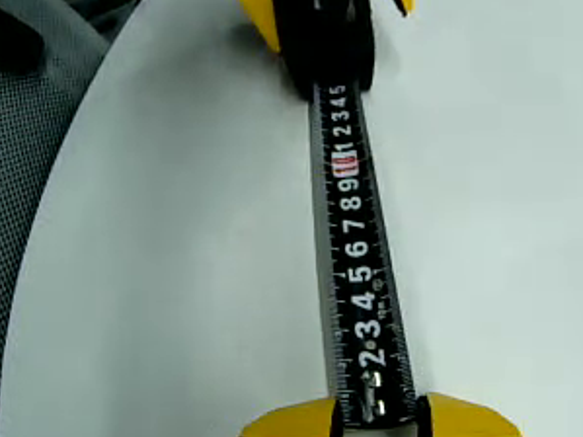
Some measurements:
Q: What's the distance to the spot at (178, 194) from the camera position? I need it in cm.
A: 19.8
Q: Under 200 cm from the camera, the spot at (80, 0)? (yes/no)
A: Yes
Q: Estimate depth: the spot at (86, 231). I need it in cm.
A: 20.0
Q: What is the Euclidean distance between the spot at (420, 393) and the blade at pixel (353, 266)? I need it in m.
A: 0.050
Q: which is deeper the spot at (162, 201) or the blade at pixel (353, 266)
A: spot at (162, 201)
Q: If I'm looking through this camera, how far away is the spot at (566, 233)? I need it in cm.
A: 14.0
